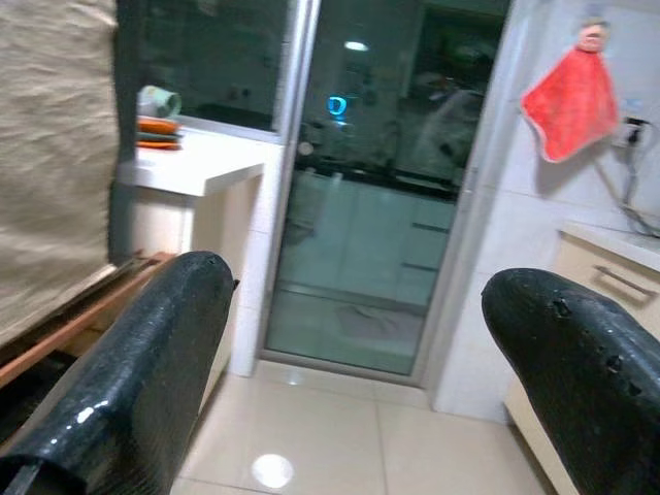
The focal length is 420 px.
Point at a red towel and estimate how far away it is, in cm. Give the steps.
Location: (572, 98)
Opposite edges: (554, 65), (589, 144)
Apparent size = sqrt((589 - 554)^2 + (144 - 65)^2) = 86 px
True size: about 20.4 cm
Depth = focal length * true size / apparent size = 420 * 20.4 / 86 = 99.6 cm
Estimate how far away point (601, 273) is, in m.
0.938
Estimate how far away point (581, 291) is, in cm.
7.6
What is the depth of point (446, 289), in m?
1.272
